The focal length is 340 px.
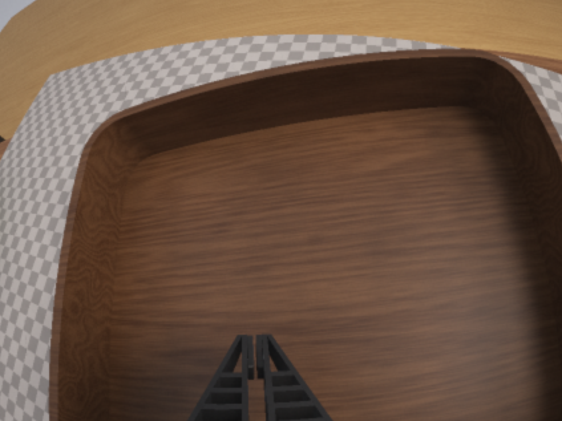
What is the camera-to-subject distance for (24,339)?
0.171 m

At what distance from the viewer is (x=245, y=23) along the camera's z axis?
1599 mm

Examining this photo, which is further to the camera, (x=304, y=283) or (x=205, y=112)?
(x=205, y=112)

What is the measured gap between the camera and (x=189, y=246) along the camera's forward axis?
0.565 feet

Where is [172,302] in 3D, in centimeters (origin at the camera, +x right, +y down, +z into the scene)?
(-5.5, 4.6, 16.0)

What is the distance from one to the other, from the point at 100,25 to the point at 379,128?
2.758 meters

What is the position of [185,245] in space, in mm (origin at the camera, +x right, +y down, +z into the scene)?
(-51, 18, 173)

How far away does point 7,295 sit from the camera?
0.625 feet

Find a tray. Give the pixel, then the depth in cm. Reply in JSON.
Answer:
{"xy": [356, 270], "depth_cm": 15.0}

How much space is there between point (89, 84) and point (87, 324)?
242mm

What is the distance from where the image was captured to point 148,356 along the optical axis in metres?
0.150

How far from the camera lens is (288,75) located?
159 mm

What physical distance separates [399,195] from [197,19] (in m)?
2.002

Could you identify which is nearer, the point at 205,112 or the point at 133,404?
the point at 133,404

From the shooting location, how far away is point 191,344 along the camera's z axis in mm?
149

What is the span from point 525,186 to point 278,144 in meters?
0.139

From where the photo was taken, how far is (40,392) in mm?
152
